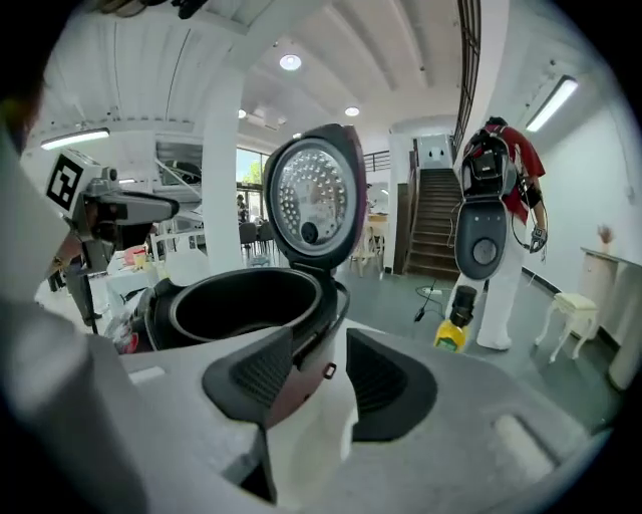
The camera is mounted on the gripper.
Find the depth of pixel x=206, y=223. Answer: 102 cm.
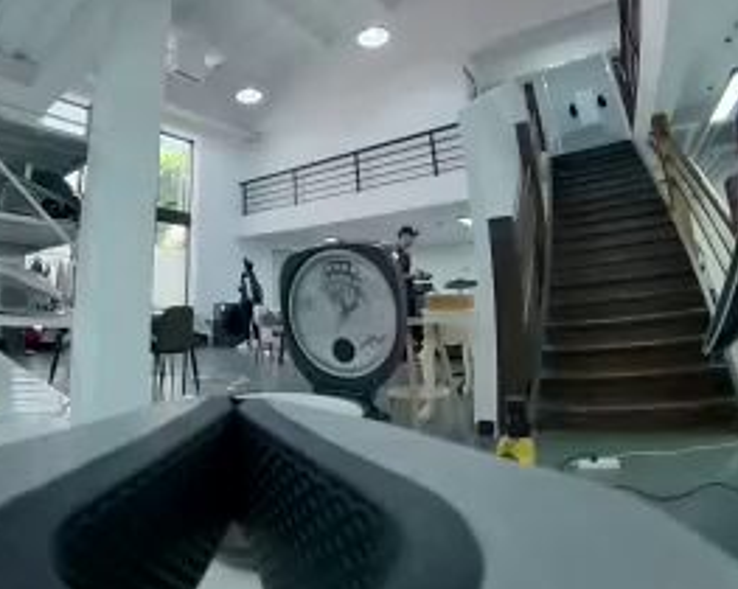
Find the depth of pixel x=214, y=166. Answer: 734 cm.
